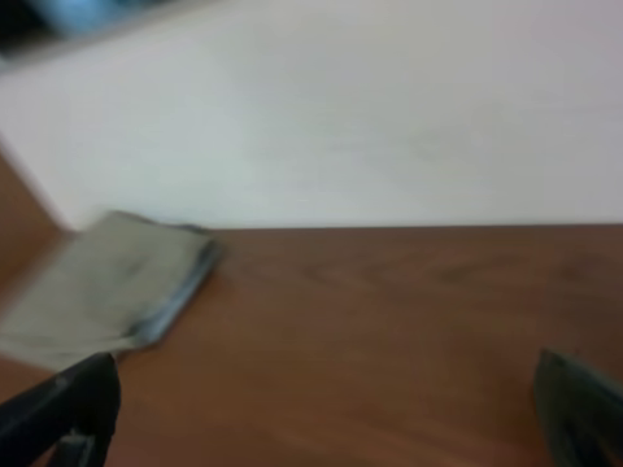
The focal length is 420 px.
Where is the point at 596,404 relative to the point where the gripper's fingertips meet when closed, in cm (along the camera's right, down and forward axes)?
(4.7, -0.5, -2.4)

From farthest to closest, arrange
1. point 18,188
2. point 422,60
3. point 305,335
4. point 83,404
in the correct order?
point 18,188 → point 305,335 → point 422,60 → point 83,404

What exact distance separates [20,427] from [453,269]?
0.490 meters

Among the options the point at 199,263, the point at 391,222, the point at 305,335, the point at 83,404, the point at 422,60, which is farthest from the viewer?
the point at 199,263

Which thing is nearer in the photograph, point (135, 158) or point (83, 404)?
point (83, 404)

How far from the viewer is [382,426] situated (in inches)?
15.12

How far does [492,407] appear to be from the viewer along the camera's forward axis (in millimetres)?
366

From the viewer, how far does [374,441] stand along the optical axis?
0.375 m

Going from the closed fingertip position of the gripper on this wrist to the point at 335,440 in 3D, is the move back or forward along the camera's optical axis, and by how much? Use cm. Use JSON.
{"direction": "forward", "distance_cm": 29.2}

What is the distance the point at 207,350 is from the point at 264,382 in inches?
3.98

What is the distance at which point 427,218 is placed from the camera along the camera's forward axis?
0.578 metres

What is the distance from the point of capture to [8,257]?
92.7cm

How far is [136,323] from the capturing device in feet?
1.897

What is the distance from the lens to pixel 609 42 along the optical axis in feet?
1.237

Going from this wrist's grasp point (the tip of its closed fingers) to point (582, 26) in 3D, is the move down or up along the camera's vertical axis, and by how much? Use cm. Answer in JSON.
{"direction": "up", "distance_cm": 22.5}

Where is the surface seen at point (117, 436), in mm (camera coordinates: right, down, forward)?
(-213, 223, 465)

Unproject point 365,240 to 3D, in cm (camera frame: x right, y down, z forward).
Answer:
(7.7, 1.0, 60.2)

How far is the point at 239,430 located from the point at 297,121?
0.375 meters

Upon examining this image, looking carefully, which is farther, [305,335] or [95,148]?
[95,148]

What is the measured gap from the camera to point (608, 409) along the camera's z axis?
0.224 ft

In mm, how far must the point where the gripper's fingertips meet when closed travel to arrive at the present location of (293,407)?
362

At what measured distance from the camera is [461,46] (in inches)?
16.72

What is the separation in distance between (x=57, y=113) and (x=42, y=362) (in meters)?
0.414

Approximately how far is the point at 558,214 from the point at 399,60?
267mm

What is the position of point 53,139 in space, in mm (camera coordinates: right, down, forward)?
(-475, -174, 783)

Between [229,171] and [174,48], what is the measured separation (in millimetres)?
190

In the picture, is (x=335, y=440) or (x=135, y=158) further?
(x=135, y=158)
